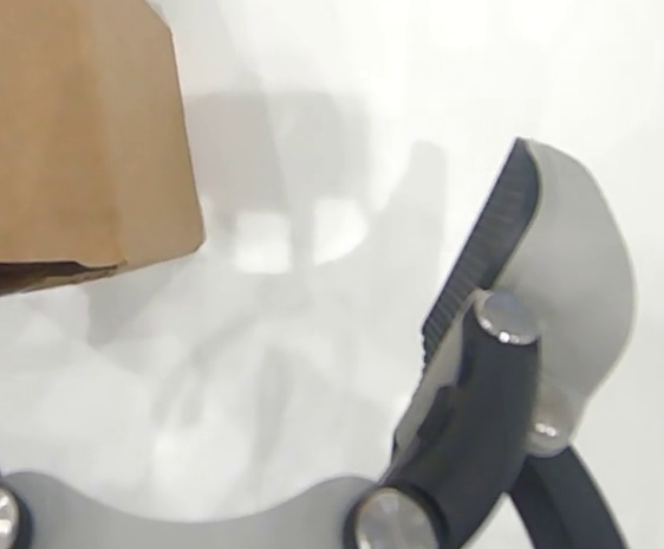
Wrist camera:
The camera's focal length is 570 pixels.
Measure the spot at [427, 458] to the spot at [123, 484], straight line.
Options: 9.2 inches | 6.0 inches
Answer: 6.0 inches
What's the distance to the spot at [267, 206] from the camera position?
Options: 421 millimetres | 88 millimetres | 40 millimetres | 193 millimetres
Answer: 193 millimetres
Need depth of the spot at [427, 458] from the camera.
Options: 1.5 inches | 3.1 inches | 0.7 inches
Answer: 3.1 inches
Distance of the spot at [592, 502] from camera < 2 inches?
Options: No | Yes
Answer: No
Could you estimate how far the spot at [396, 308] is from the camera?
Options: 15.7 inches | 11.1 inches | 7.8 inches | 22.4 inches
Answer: 7.8 inches
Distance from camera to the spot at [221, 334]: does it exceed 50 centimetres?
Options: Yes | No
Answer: No
